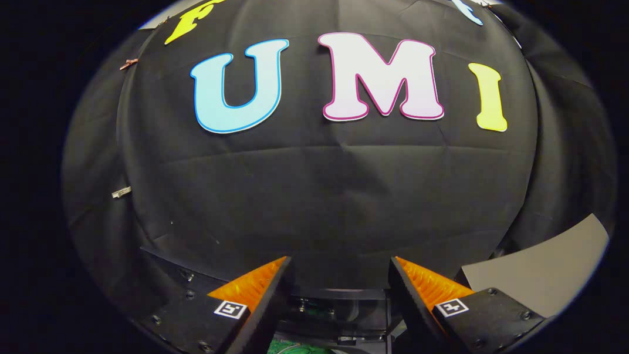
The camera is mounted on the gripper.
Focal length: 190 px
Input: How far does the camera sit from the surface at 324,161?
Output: 0.511 meters
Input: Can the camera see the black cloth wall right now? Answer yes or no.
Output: Yes
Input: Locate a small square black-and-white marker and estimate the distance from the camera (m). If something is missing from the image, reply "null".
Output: 231,309, 0.064 meters
